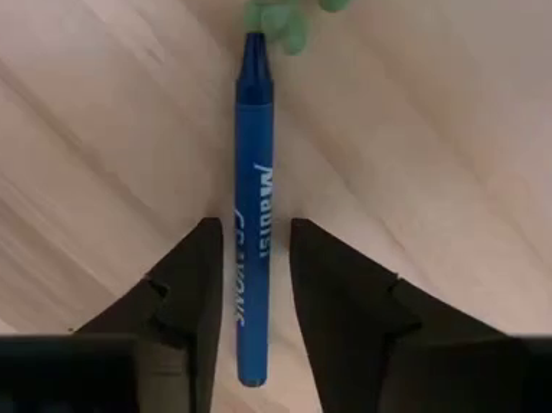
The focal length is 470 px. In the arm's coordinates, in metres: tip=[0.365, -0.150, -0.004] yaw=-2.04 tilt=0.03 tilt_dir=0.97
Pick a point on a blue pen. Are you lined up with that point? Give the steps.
Blue pen: at (254, 206)
Where the gripper would land: (262, 236)
Gap right in the picture ≈ -0.003 m
Gap up in the picture ≈ 0.012 m
Picture right, in the arm's axes = (cos(yaw), sin(yaw)) = (cos(-2.04), sin(-2.04)) = (-0.452, -0.892)
Picture up, in the arm's axes = (-sin(yaw), cos(yaw)) = (0.892, -0.452)
Move = gap right × picture right + gap up × picture up = -0.003 × (-0.452, -0.892) + 0.012 × (0.892, -0.452) = (0.012, -0.003) m
Goal = tip + move = (0.365, -0.150) + (0.012, -0.003) = (0.377, -0.153) m
Length of the move = √(0.012² + (-0.003)²) = 0.012 m
Lined up (within 0.02 m)? 0.012 < 0.02, so yes
